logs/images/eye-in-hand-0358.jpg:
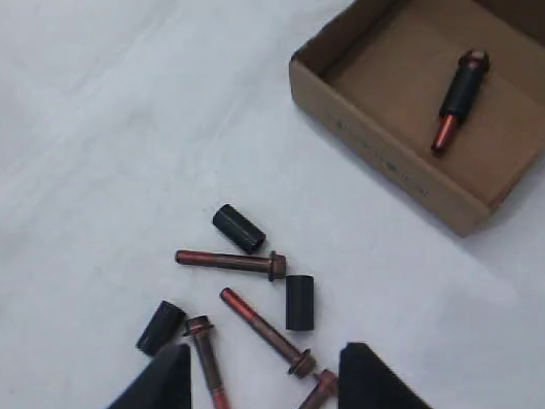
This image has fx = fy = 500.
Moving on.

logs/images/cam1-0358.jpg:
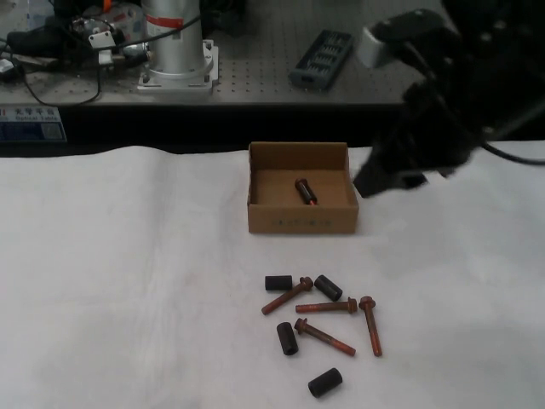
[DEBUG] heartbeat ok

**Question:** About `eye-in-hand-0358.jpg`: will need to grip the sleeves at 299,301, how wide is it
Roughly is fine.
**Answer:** Approx. 2 cm.

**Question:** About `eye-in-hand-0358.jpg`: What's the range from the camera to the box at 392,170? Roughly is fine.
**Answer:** Approx. 33 cm.

